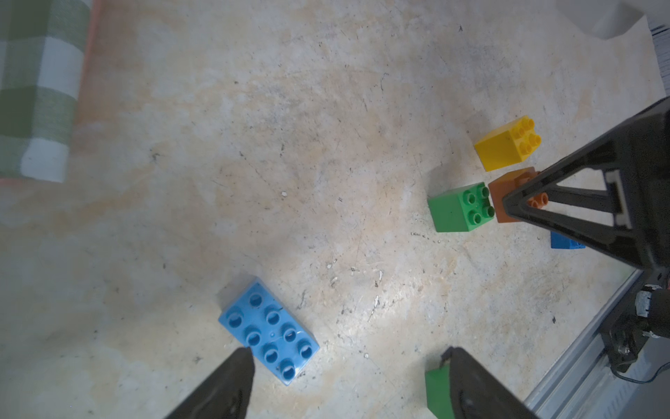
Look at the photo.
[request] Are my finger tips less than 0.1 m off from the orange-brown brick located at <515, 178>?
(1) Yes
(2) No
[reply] (2) No
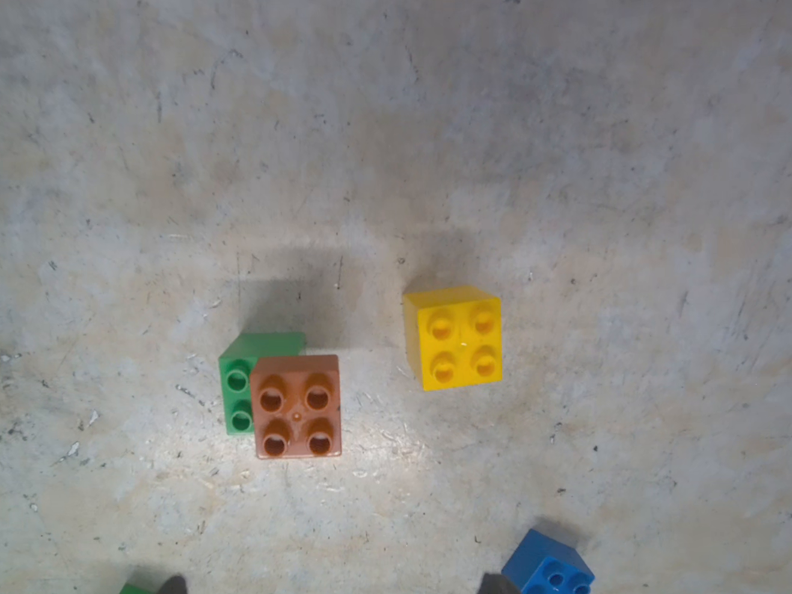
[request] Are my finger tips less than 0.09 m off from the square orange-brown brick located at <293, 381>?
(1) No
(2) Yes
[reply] (2) Yes
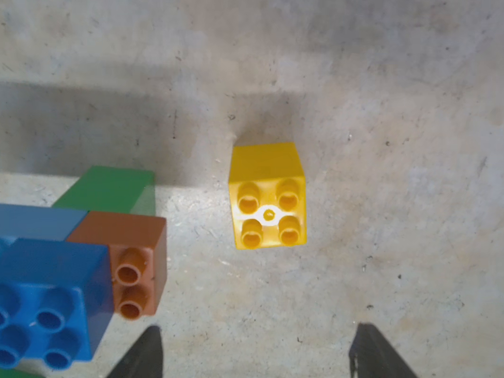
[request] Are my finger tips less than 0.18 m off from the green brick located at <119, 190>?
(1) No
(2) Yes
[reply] (2) Yes
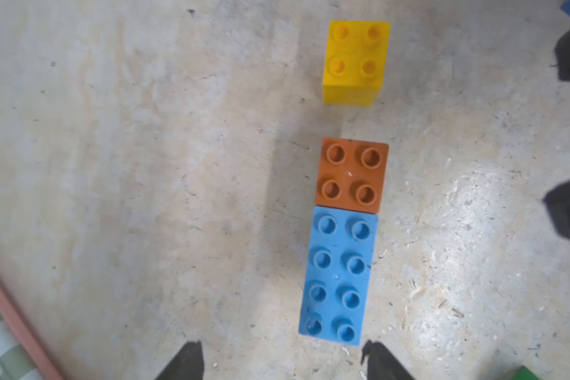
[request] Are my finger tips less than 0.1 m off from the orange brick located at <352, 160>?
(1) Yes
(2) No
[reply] (1) Yes
